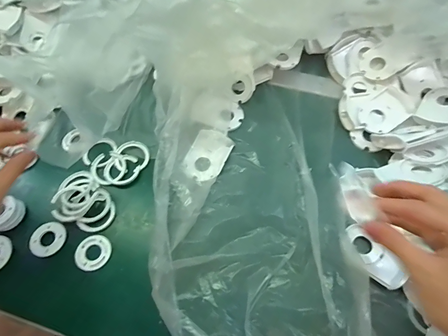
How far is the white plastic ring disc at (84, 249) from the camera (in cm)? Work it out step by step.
Edge pixels: (74, 253), (111, 253)
True size: about 4.8 cm
Size in the image = 111 - 74 = 37 px
Focal length: about 320 px
Distance from the camera = focal length * true size / size in the image = 320 * 4.8 / 37 = 41.5 cm
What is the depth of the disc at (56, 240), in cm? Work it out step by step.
Edge pixels: (29, 239), (65, 239)
True size: about 4.7 cm
Size in the image = 65 - 29 = 36 px
Distance from the camera = focal length * true size / size in the image = 320 * 4.7 / 36 = 41.8 cm
